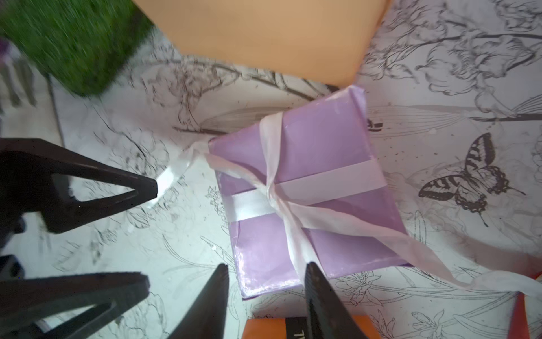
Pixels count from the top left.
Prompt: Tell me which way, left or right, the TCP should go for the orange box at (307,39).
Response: right

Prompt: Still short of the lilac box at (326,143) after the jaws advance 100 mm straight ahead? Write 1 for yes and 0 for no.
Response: 0

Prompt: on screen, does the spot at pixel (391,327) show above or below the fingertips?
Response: below

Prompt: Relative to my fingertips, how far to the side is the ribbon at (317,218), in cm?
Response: right by 3.9 cm

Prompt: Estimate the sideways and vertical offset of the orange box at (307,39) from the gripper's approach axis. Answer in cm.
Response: right by 3.6 cm and up by 10.7 cm

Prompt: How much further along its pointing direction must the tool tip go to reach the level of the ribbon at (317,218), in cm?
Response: 5.5 cm

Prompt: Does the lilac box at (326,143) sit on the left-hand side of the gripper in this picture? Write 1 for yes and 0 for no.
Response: 0

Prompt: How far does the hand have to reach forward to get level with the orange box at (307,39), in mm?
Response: 142 mm

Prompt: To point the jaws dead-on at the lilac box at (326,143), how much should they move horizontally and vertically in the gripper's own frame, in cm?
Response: right by 4.8 cm and up by 3.4 cm

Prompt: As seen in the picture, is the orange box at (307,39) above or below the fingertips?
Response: above

